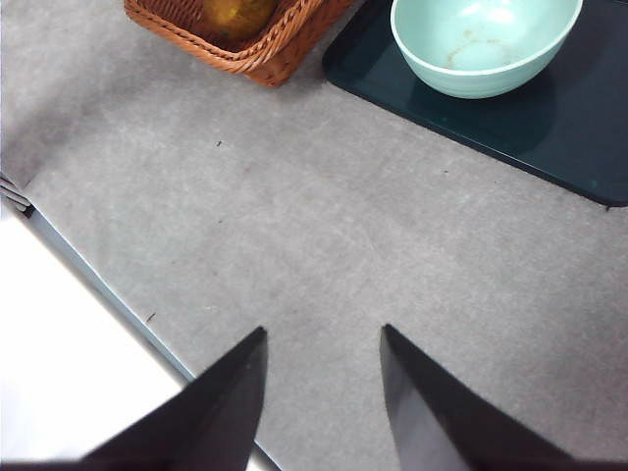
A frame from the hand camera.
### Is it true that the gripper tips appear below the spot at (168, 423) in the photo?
no

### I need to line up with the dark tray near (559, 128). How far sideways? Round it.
6 inches to the right

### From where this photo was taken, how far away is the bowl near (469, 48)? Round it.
14 inches

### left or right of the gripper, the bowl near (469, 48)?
right

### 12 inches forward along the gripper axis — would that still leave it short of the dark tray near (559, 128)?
no

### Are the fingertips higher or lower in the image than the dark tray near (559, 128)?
lower

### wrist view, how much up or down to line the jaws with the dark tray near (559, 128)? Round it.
1 inch up

